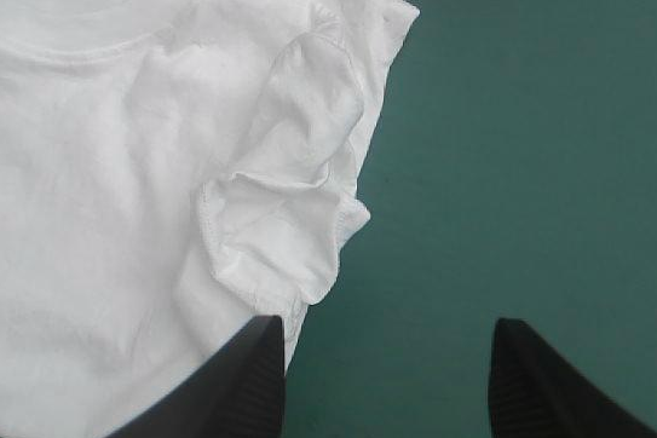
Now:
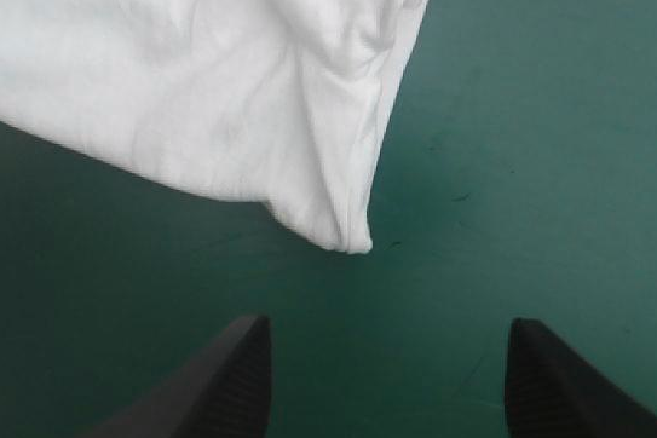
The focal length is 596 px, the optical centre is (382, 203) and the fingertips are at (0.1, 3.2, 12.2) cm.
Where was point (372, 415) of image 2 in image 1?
out of view
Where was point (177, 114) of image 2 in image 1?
[118, 417]
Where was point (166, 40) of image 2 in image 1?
[113, 361]
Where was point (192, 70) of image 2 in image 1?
[132, 383]
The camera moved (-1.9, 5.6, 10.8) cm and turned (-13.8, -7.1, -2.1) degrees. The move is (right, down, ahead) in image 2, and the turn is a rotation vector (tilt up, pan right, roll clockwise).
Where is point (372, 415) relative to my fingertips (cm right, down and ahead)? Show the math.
In image 1: out of view, so can't triangulate
Depth ≈ 23.7 cm
Right of the camera = (x - centre x) × depth / focal length = (372 - 382) × 23.7 / 596 = -0.4 cm
Down from the camera = (y - centre y) × depth / focal length = (415 - 203) × 23.7 / 596 = 8.4 cm
From the fingertips = (right, down, depth) - fingertips = (-0.4, 8.4, 23.7) - (0.1, 3.2, 12.2) = (-0.5, 5.2, 11.5) cm
Would the fingertips close on that exact spot? no
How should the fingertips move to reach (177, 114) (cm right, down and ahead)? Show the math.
In image 1: (118, 417)
Lens distortion: small
With the camera's turn undone = (118, 417) rotated by (13.8, 7.1, 2.1) degrees = (209, 252)
Disparity in y = 252 - 114 = 138 px
Pixels from centre = 252 - 203 = 49 px
Depth = (focal length × move down - pixels from centre × move ahead) / disparity = (596 × 5.6 - 49 × 10.8) / 138 = (3337.6 - 529.2) / 138 = 2808.4 / 138 = 20.4 cm
Right of the camera = (x - centre x) × depth / focal length = (177 - 382) × 20.4 / 596 = -7.0 cm
Down from the camera = (y - centre y) × depth / focal length = (114 - 203) × 20.4 / 596 = -3.0 cm
From the fingertips = (right, down, depth) - fingertips = (-7.0, -3.0, 20.4) - (0.1, 3.2, 12.2) = (-7.1, -6.2, 8.2) cm
Would the fingertips close on that exact spot? no
